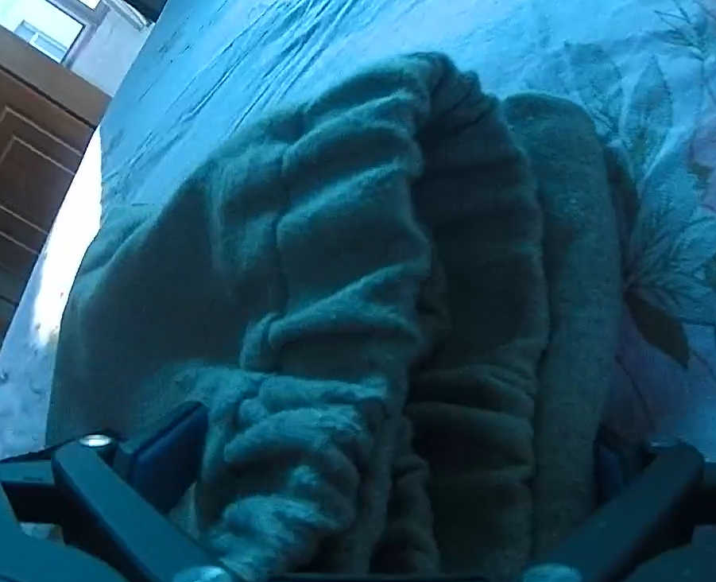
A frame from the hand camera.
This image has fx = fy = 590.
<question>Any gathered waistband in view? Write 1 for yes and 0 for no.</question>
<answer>1</answer>
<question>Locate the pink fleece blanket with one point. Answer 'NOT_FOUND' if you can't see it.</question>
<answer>NOT_FOUND</answer>
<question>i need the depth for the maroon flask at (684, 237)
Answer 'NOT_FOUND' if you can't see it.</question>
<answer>NOT_FOUND</answer>
